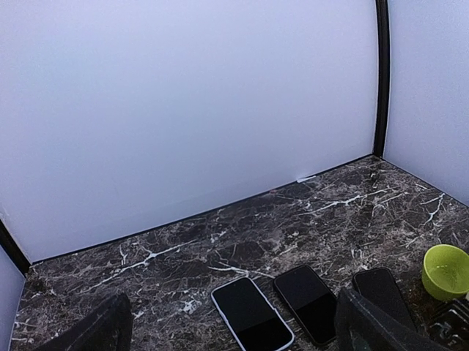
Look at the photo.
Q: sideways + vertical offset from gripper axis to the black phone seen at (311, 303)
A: right by 128 millimeters, down by 238 millimeters
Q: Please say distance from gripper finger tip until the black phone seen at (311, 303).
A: 323 millimeters
